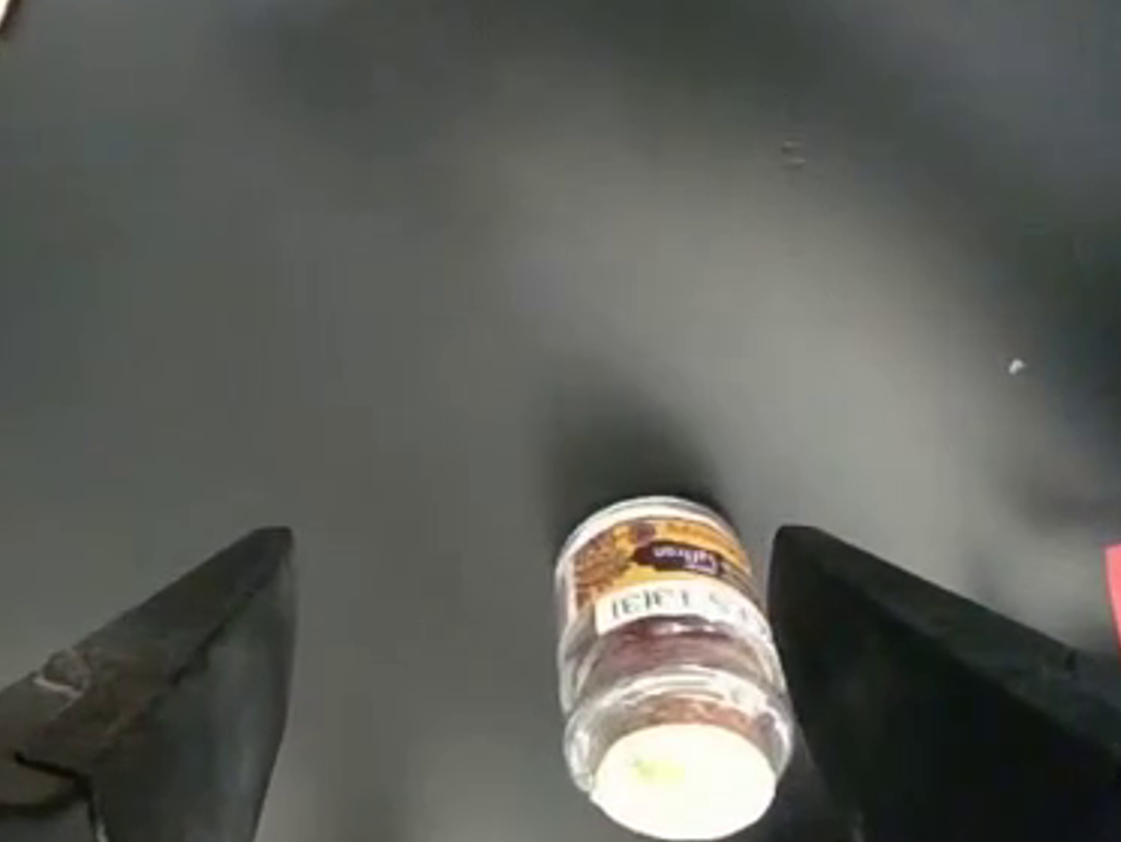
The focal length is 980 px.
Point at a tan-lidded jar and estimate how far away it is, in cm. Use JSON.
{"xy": [665, 666], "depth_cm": 16.3}
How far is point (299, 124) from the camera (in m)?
0.169
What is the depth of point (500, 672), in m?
0.228
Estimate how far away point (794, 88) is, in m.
0.160
